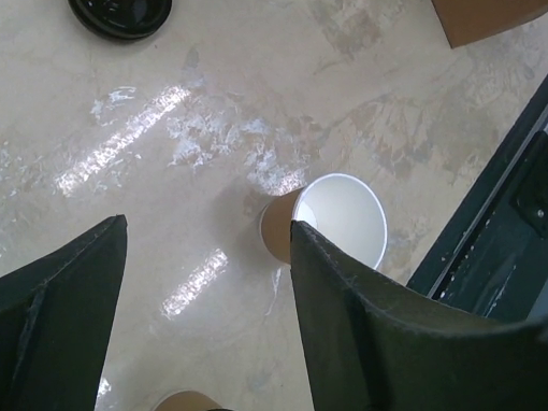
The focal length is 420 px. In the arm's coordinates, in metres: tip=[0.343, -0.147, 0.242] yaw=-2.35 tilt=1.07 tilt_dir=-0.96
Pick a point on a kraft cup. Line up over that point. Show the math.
Kraft cup: pixel (337, 202)
Spot straight below the gripper: (134, 234)
Gap right in the picture ≈ 0.169 m
Gap up in the picture ≈ 0.028 m
Picture right, in the arm's axes = (cos(yaw), sin(yaw)) = (cos(-2.35), sin(-2.35)) = (-0.703, -0.711)
Picture up, in the arm's axes = (-sin(yaw), cos(yaw)) = (0.711, -0.703)
Move = gap right * picture right + gap up * picture up = 0.169 * (-0.703, -0.711) + 0.028 * (0.711, -0.703) = (-0.099, -0.140) m
New position = tip + move = (0.343, -0.147) + (-0.099, -0.140) = (0.244, -0.287) m
Length of the move = sqrt((-0.099)^2 + (-0.140)^2) = 0.171 m
Already lined up (within 0.02 m)? 0.171 >= 0.02, so no
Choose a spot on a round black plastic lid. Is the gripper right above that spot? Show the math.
Round black plastic lid: pixel (120, 2)
Spot straight below the gripper: (134, 234)
Gap right in the picture ≈ -0.024 m
Gap up in the picture ≈ 0.201 m
Picture right, in the arm's axes = (cos(yaw), sin(yaw)) = (cos(-2.35), sin(-2.35)) = (-0.703, -0.711)
Picture up, in the arm's axes = (-sin(yaw), cos(yaw)) = (0.711, -0.703)
Move = gap right * picture right + gap up * picture up = -0.024 * (-0.703, -0.711) + 0.201 * (0.711, -0.703) = (0.160, -0.124) m
New position = tip + move = (0.343, -0.147) + (0.160, -0.124) = (0.503, -0.271) m
Length of the move = sqrt(0.160^2 + (-0.124)^2) = 0.202 m
Lined up (within 0.02 m)? 0.202 >= 0.02, so no
